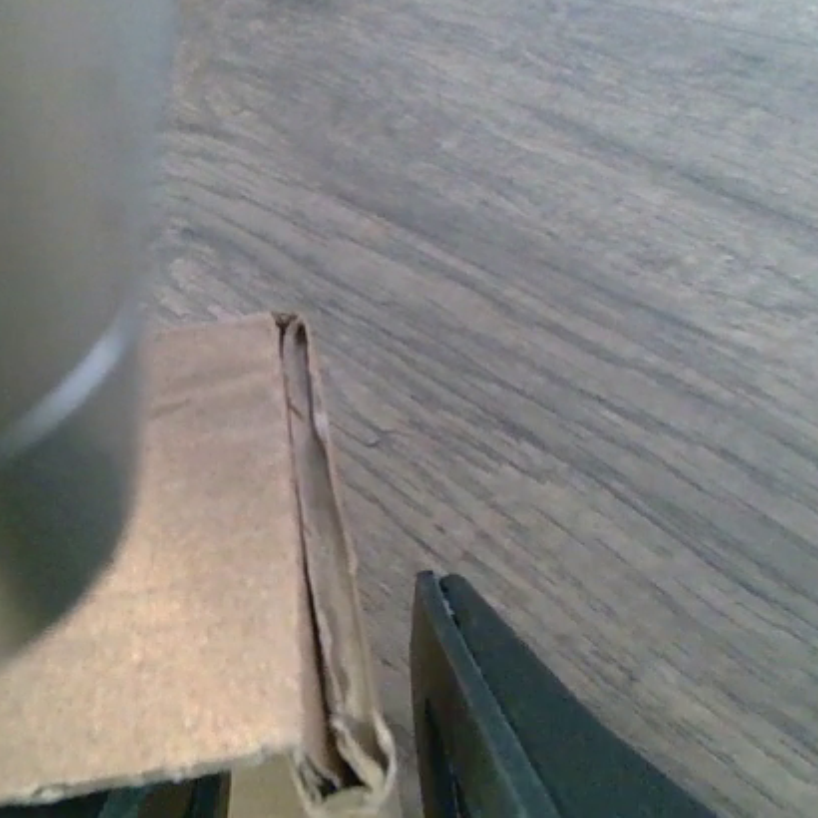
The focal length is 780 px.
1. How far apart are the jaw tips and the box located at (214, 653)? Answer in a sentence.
Measured at the fingertips, my distance to the box located at (214, 653) is 3.9cm.
